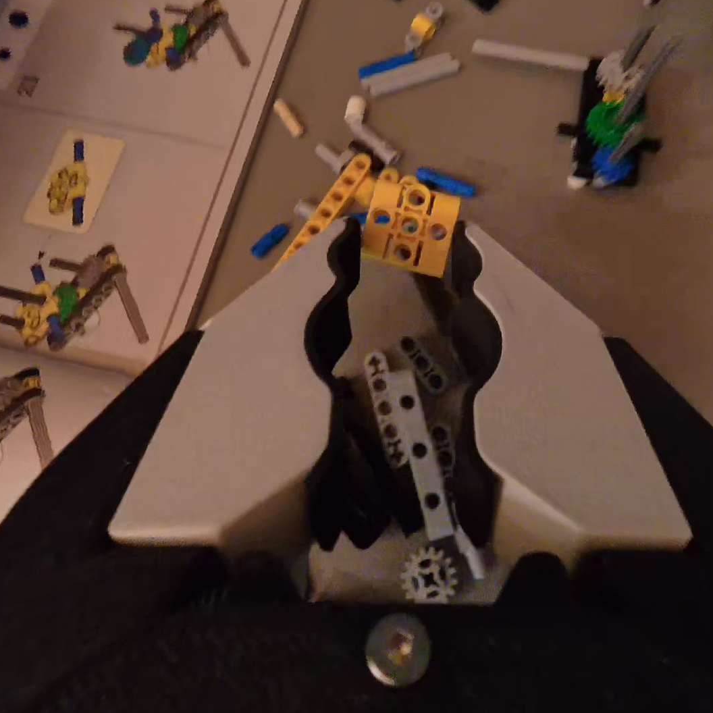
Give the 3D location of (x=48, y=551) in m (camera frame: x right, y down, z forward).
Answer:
(-0.034, 0.021, 0.069)

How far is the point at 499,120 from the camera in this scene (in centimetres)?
21.1

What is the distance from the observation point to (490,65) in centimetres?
21.5

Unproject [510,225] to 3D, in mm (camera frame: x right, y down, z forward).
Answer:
(62, -53, 204)

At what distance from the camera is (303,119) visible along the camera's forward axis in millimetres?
217

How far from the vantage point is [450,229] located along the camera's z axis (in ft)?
0.471

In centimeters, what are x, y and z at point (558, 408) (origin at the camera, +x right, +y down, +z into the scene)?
(3.0, 0.7, 7.9)

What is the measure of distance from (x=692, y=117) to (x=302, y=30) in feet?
0.567

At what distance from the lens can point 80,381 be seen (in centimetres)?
18.7

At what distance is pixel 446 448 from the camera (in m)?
0.186

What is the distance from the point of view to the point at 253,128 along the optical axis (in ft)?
0.700

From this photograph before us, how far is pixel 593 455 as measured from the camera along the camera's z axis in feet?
0.240

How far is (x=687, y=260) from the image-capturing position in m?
0.196
